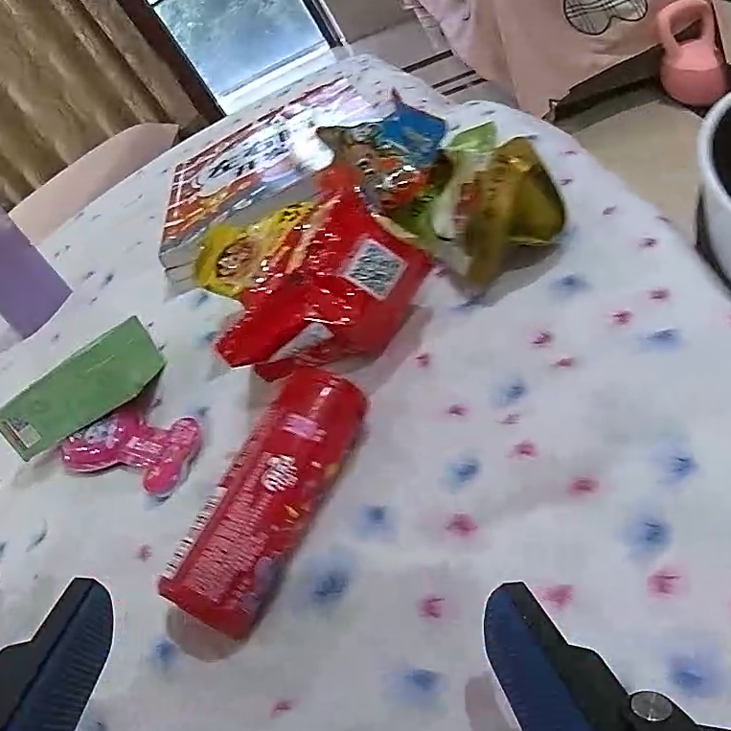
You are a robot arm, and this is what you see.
The side of the image the green carton located at (80, 391) must move toward to reach the red snack bag located at (330, 295) is the right.
Horizontal move in the image needed to bring the pink wrapper located at (138, 448) to the red snack bag located at (330, 295): right.
In the image, the red snack tube located at (267, 491) is, relative to the pink wrapper located at (138, 448), on the right.
